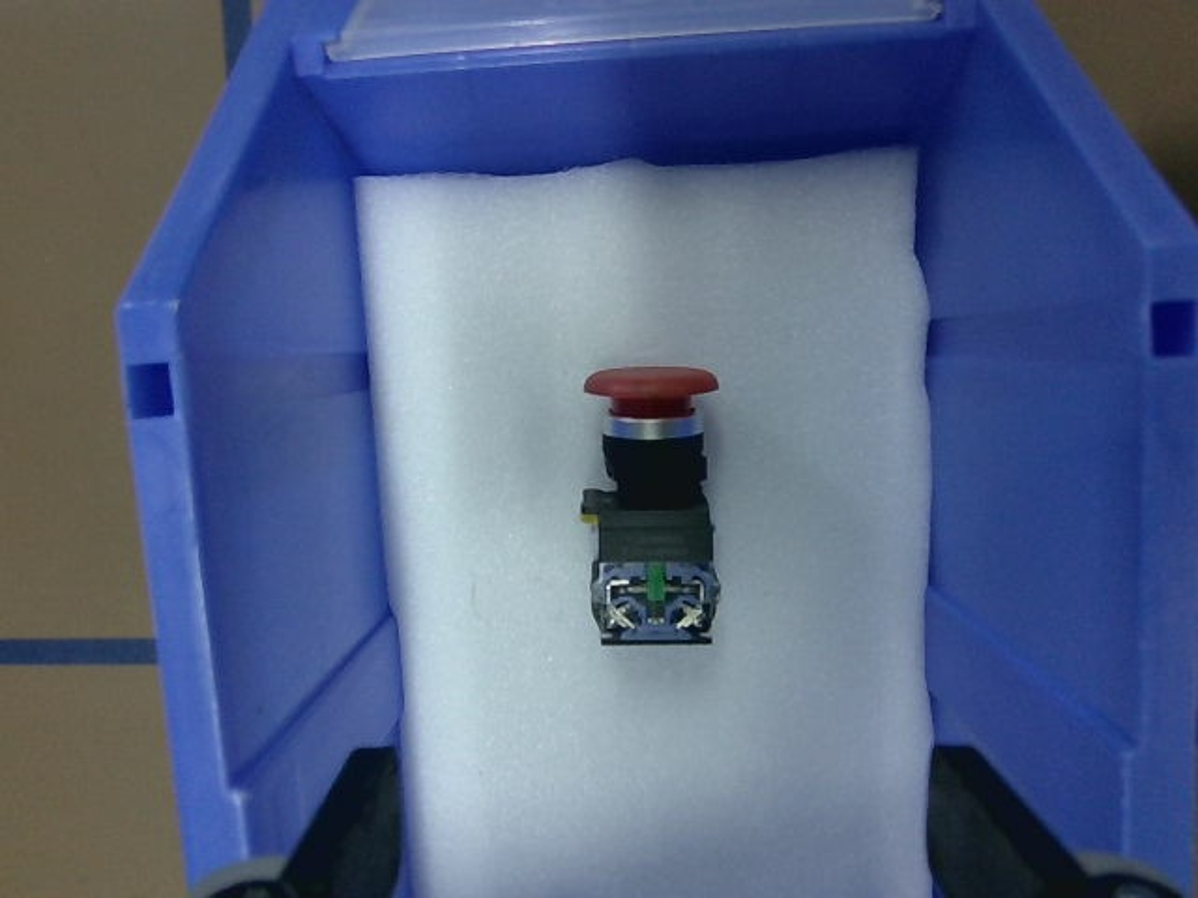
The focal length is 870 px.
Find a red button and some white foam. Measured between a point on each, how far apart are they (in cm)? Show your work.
Red button: at (650, 545), depth ≈ 24.4 cm
White foam: at (467, 373), depth ≈ 27.0 cm
Difference in the image plane ≈ 7.5 cm
Depth difference = 27.0 − 24.4 = 2.6 cm
Straight-line distance = √(difference in the image plane² + depth difference²) = √(7.5² + 2.6²) = 7.9 cm
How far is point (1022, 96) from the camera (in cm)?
19.5
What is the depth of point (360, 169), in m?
0.264
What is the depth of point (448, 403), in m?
0.271
